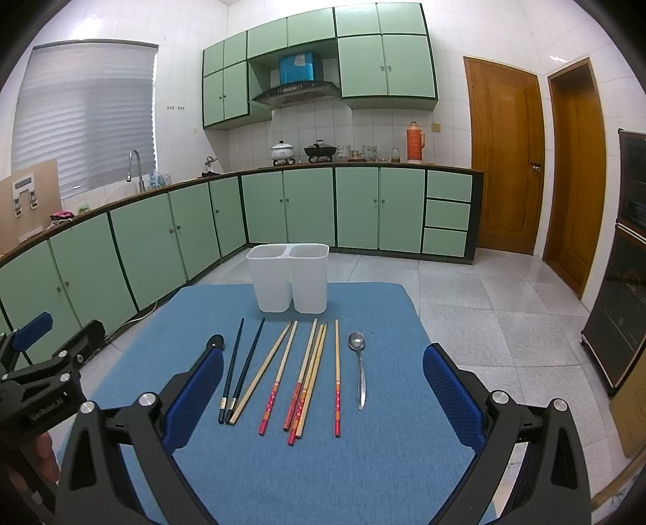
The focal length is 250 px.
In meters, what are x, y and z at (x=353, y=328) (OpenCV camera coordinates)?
(0.055, 0.096, 0.439)

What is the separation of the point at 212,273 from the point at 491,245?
9.005 feet

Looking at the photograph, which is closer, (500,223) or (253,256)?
(253,256)

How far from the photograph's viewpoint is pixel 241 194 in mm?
2246

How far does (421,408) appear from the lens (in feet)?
0.889

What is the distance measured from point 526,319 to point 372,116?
2.182m

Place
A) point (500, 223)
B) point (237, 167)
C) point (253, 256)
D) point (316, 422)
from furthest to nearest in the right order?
point (237, 167), point (500, 223), point (253, 256), point (316, 422)

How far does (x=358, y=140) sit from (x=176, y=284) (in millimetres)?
2100

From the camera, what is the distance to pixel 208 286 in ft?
1.991

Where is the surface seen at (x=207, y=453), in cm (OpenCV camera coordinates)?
(-13.8, 21.4, 21.6)

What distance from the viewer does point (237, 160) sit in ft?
8.792

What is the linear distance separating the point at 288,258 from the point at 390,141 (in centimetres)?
221.8

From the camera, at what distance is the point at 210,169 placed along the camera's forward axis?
7.529 ft

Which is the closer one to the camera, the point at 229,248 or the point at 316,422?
the point at 316,422

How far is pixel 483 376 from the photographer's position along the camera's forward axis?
2.773 feet

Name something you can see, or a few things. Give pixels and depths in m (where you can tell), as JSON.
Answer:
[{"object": "white two-compartment holder", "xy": [288, 278], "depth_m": 0.468}, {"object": "blue mat", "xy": [383, 465], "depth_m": 0.207}, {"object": "metal spoon", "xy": [359, 363], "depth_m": 0.357}, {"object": "dark cabinet", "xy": [622, 262]}]

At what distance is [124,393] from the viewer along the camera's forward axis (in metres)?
0.275

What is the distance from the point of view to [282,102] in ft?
6.799
